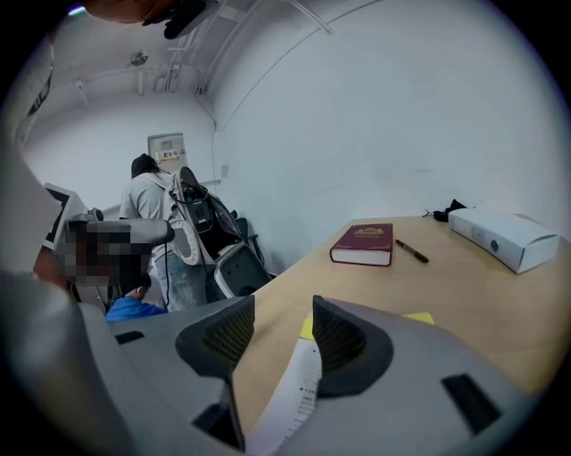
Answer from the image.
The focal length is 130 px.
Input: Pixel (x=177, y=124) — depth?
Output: Approximately 1.153 meters.
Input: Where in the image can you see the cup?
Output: No cup in view.
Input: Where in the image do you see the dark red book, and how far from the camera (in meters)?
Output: (x=363, y=243), 0.321 meters
